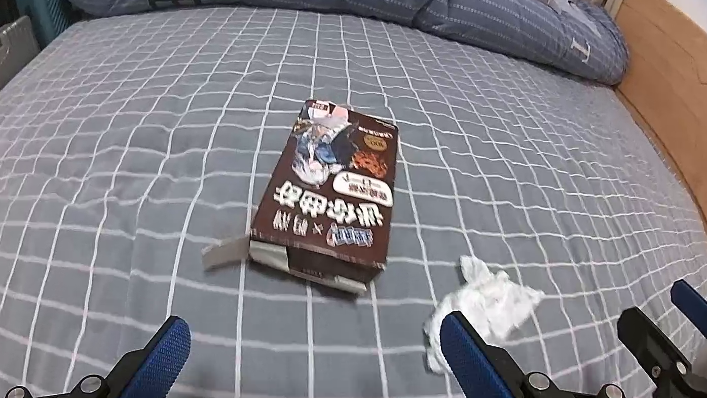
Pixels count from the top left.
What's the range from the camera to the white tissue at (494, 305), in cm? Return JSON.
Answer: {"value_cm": 20.0}
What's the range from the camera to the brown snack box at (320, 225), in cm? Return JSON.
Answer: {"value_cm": 20.2}
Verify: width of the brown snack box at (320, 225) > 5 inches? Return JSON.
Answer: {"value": false}
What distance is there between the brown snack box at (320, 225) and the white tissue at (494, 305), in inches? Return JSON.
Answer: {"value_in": 5.6}
